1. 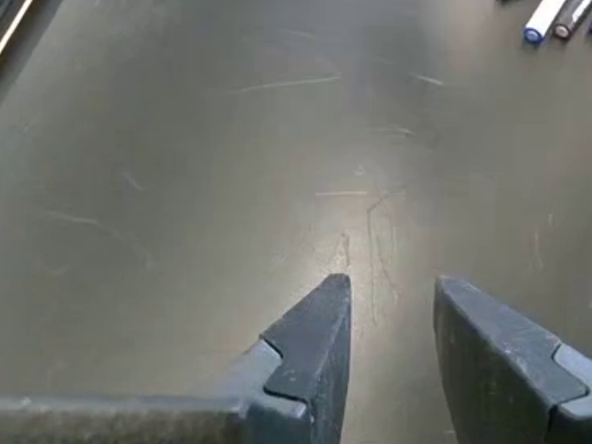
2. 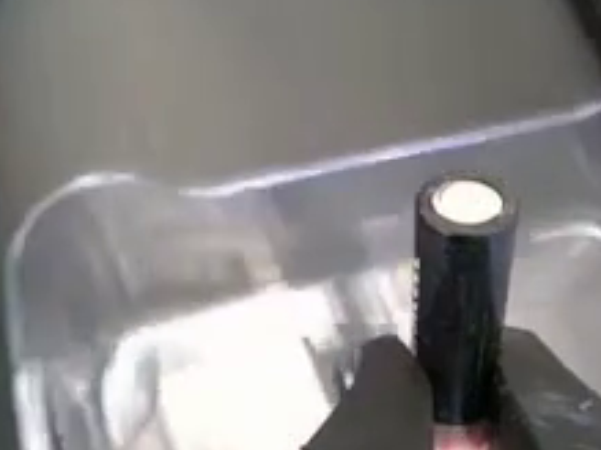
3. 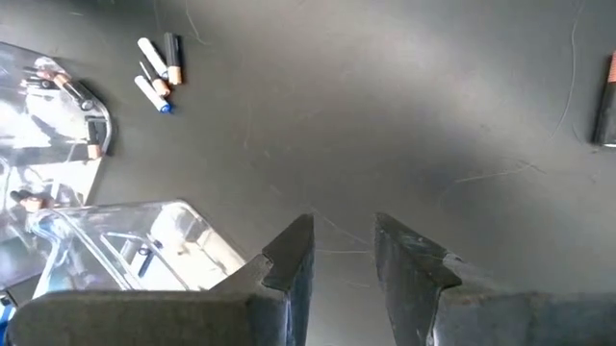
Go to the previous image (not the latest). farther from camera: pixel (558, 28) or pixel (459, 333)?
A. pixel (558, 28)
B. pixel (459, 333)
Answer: A
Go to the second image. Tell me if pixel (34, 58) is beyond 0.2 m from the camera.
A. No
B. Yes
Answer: B
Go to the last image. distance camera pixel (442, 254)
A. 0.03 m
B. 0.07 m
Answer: B
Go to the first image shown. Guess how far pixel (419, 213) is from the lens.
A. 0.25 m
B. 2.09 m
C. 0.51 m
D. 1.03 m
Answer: A
